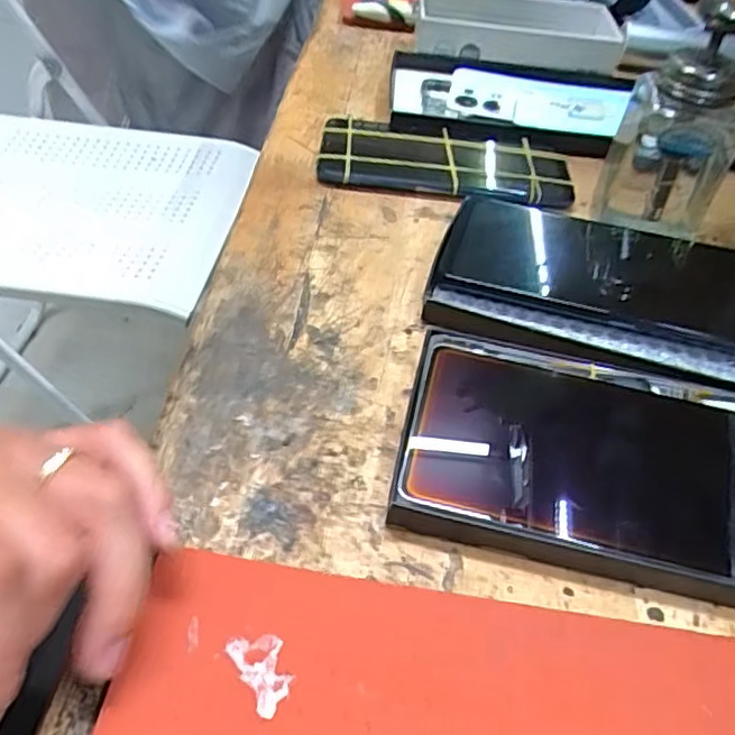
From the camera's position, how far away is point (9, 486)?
184 mm

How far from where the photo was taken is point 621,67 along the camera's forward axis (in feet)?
1.68

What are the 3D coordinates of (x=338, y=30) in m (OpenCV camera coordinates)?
(-0.024, -0.277, 0.567)

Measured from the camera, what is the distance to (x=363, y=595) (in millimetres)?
229

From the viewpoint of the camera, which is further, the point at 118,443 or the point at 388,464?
the point at 388,464

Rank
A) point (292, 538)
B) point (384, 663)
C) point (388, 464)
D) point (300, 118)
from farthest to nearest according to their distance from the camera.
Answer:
1. point (300, 118)
2. point (388, 464)
3. point (292, 538)
4. point (384, 663)

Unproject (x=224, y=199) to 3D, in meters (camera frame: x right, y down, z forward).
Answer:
(-0.190, -0.225, 0.919)

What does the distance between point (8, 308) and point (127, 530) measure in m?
0.67

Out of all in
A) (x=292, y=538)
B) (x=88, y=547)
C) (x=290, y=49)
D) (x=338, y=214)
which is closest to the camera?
(x=88, y=547)

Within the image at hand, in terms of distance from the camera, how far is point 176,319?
75.7 centimetres

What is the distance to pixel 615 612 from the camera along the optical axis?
23.5 cm

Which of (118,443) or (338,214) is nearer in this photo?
(118,443)

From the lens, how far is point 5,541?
0.554 feet

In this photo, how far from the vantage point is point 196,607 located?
0.723ft

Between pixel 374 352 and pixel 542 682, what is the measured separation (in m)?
0.15

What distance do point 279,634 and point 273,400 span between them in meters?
0.10

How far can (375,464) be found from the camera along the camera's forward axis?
10.74 inches

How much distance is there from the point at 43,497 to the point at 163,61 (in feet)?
3.07

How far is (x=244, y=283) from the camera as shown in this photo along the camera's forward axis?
1.125 ft

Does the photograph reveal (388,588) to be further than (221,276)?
No

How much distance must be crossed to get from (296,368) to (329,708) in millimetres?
145

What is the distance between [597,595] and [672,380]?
10.2 cm

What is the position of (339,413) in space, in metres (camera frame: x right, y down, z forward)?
(-0.012, 0.019, 0.289)
